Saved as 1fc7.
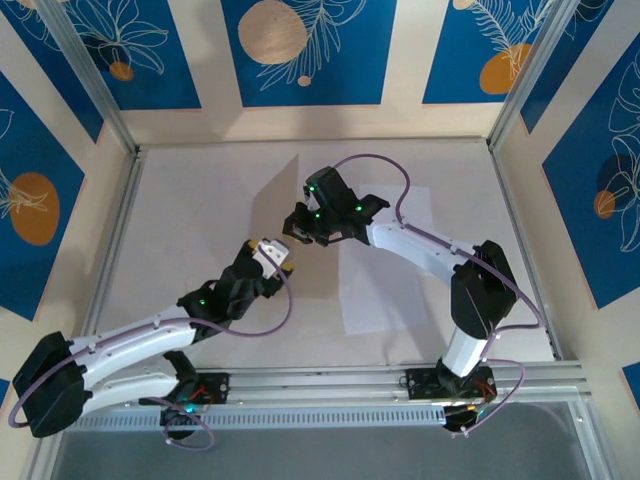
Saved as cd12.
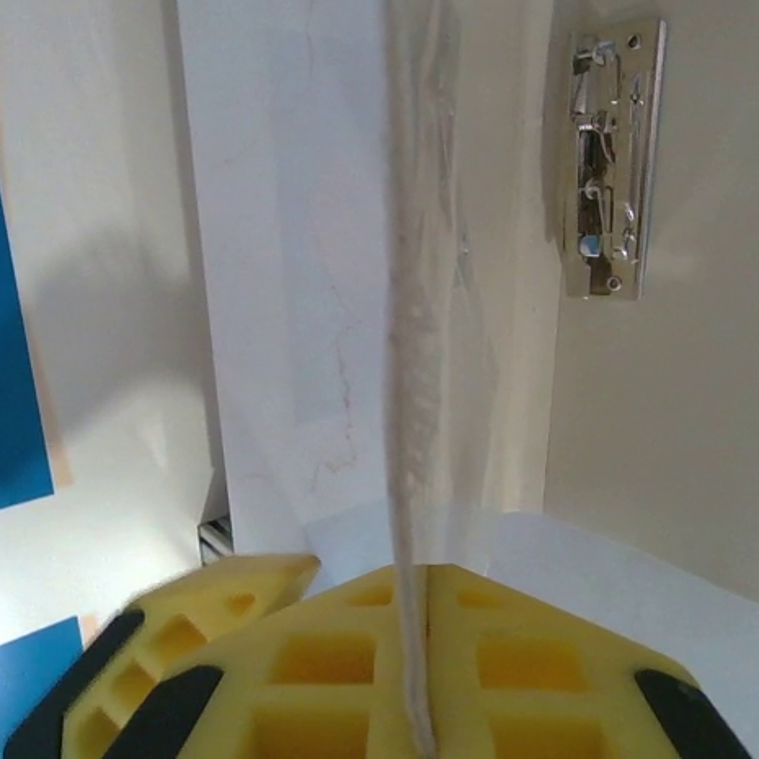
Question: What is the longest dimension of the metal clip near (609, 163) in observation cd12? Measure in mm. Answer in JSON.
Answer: {"answer_mm": 101}

